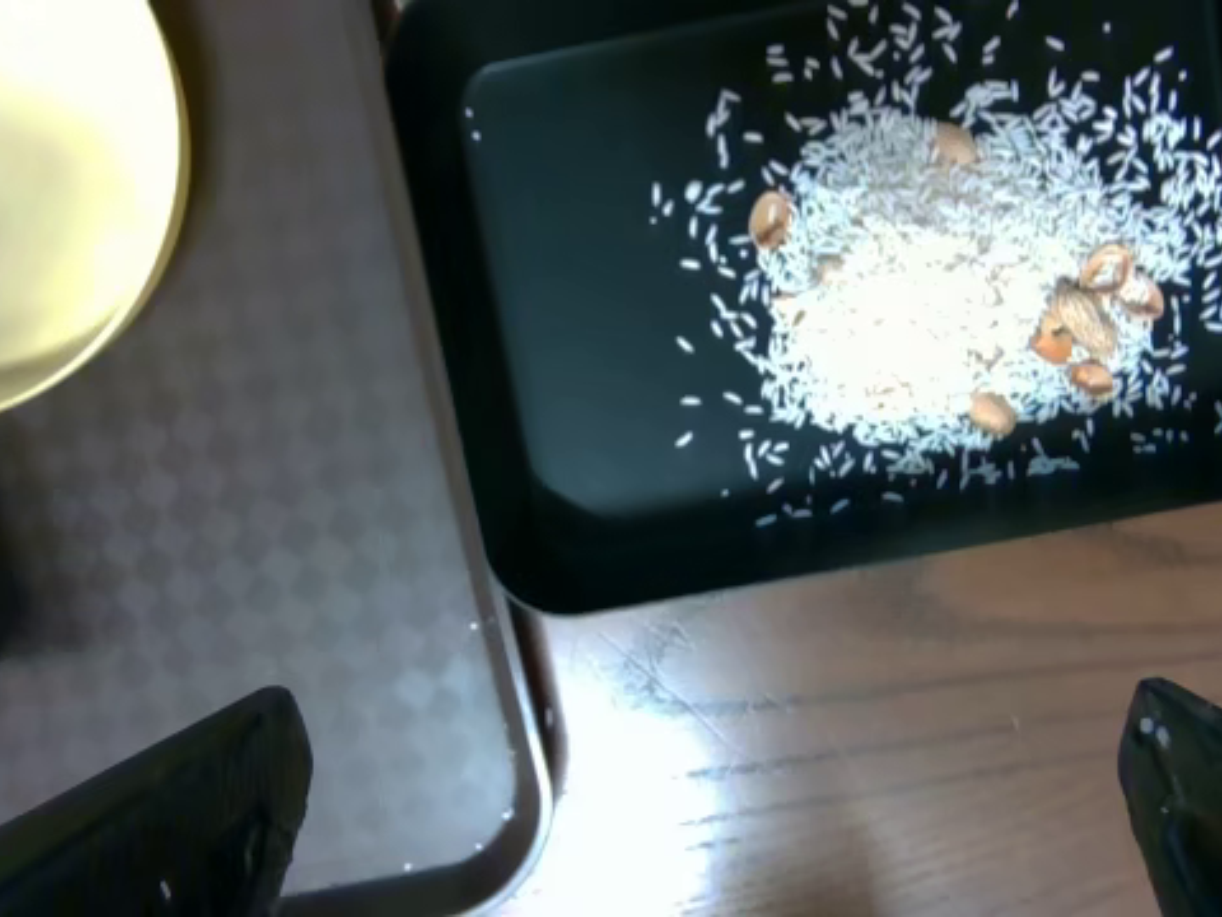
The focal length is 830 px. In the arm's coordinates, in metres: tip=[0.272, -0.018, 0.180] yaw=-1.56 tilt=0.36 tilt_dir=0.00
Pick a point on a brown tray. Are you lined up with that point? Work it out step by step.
Brown tray: pixel (273, 612)
Going straight down, the gripper lands at: (698, 521)
Gap right in the image ≈ -0.149 m
Gap up in the image ≈ -0.033 m
Image right, in the arm's axes = (cos(yaw), sin(yaw)) = (cos(-1.56), sin(-1.56)) = (0.011, -1.000)
Image up, in the arm's axes = (-sin(yaw), cos(yaw)) = (1.000, 0.011)
Move = gap right × image right + gap up × image up = -0.149 × (0.011, -1.000) + (-0.033) × (1.000, 0.011) = (-0.035, 0.149) m
Target = tip + move = (0.272, -0.018) + (-0.035, 0.149) = (0.237, 0.131) m
Distance to move = √((-0.035)² + 0.149²) = 0.153 m
Lined up (within 0.02 m)? 0.153 ≥ 0.02, so no
